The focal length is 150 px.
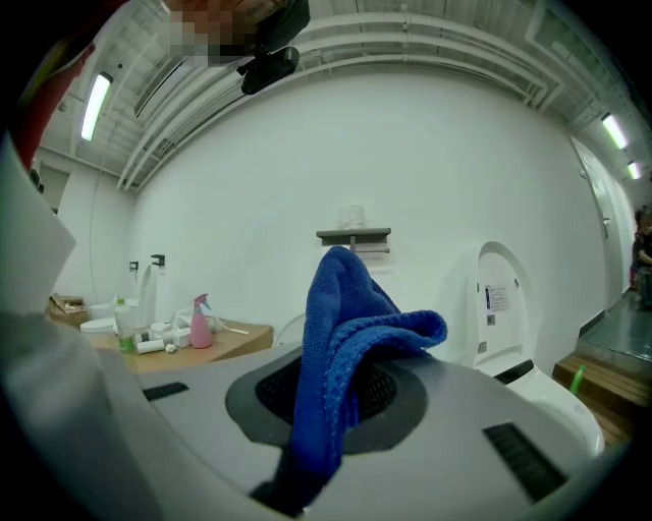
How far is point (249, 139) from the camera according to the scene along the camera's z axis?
95.6 centimetres

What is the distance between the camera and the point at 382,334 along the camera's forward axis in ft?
0.236

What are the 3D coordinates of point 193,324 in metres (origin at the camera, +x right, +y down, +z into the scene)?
(-0.539, 0.243, 0.459)

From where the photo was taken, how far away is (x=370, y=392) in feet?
0.235

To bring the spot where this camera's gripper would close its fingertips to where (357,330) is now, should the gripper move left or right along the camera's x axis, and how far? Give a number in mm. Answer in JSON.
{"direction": "right", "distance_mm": 22}

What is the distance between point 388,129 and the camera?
712 mm

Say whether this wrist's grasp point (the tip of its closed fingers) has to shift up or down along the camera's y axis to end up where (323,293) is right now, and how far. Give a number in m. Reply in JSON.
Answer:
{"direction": "up", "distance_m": 0.034}

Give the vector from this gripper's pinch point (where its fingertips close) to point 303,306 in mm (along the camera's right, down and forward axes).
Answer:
(-123, 160, 604)

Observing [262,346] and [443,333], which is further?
[262,346]

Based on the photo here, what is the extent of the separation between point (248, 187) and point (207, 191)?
0.489m

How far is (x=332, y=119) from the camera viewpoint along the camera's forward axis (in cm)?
80.4

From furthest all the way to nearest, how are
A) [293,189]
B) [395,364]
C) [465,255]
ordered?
[293,189], [465,255], [395,364]

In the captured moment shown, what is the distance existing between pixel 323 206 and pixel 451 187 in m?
0.667

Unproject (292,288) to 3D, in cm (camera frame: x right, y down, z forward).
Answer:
(-18.3, 12.8, 73.2)

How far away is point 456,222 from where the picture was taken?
591mm

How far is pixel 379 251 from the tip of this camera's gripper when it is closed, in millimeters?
592

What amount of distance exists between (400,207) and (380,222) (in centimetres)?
12.6

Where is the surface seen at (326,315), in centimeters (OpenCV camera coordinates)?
(-0.2, 3.1, 8.5)

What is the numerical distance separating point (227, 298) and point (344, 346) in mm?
991

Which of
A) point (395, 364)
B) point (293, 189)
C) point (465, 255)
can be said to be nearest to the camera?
point (395, 364)

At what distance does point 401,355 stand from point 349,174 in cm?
83.5

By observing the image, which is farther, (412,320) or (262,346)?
(262,346)

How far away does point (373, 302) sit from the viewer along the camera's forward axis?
10.0cm

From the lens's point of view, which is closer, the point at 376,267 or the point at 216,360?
the point at 216,360

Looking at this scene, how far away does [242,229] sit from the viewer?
33.18 inches

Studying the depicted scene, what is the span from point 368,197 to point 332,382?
0.756 metres

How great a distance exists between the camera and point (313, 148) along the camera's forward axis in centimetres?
80.3
